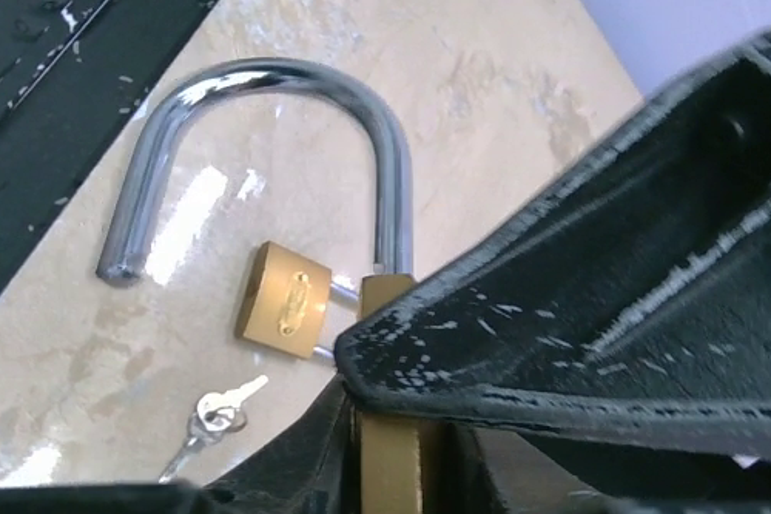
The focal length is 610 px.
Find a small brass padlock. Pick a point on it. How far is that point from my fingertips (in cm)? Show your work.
Where the fingertips would meet: at (405, 385), depth ~ 14.9 cm
Small brass padlock: at (286, 300), depth ~ 34.1 cm
Forward = object depth - fingertip depth = 34.1 - 14.9 = 19.2 cm
Right of the fingertips ~ -6.9 cm
Down from the fingertips ~ -2.4 cm
Total distance = sqrt(forward**2 + right**2 + down**2) = sqrt(19.2**2 + (-6.9)**2 + (-2.4)**2) = 20.5 cm
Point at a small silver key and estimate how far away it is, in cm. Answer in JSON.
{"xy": [222, 411], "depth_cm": 32.7}
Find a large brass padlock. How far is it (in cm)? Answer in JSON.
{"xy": [392, 511], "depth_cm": 9.2}
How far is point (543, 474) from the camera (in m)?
0.084
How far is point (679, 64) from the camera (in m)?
0.652
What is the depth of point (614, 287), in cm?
9.0
